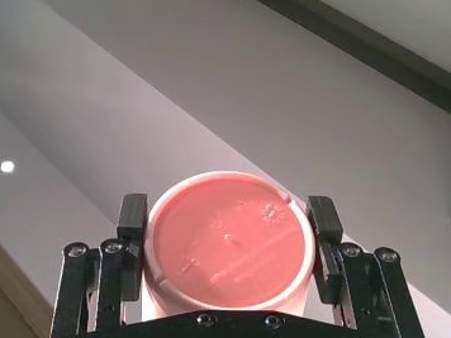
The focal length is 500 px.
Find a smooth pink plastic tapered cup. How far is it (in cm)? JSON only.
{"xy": [231, 237], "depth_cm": 15.6}
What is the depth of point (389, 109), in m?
0.866
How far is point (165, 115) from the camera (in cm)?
85.3
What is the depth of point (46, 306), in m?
1.149
